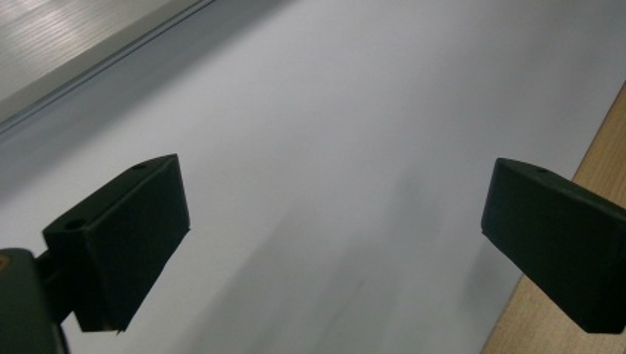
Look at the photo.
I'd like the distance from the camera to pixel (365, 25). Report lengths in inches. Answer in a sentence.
Looking through the camera, pixel (365, 25) is about 8.1 inches away.

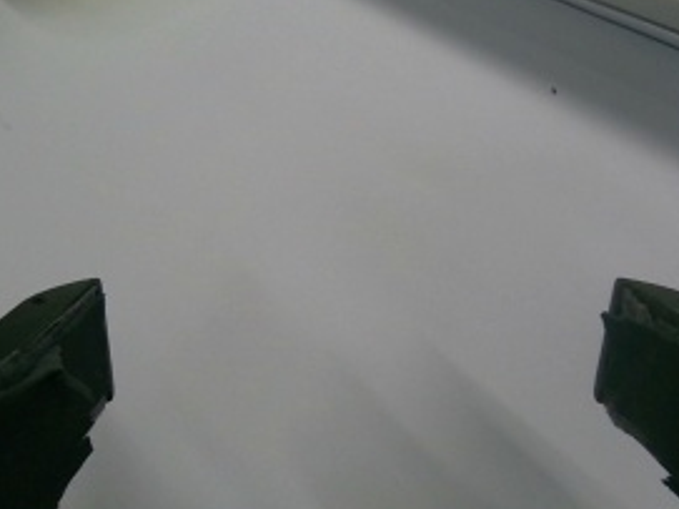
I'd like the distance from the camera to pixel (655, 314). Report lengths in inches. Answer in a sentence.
Looking through the camera, pixel (655, 314) is about 3.2 inches away.

